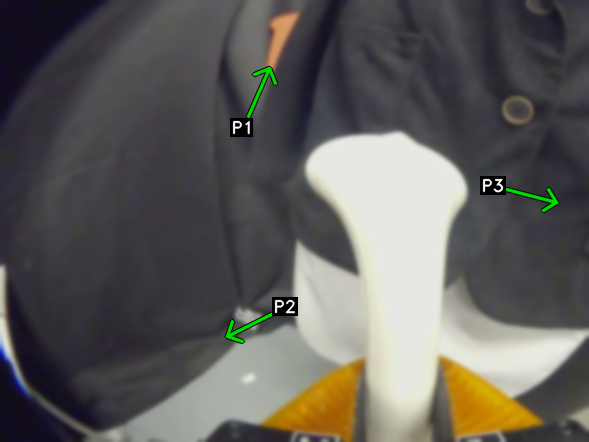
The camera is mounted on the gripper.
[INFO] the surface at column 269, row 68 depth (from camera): 0.717 m
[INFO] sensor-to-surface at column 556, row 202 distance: 0.144 m
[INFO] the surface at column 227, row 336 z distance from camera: 1.388 m
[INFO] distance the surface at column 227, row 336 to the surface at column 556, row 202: 1.541 m
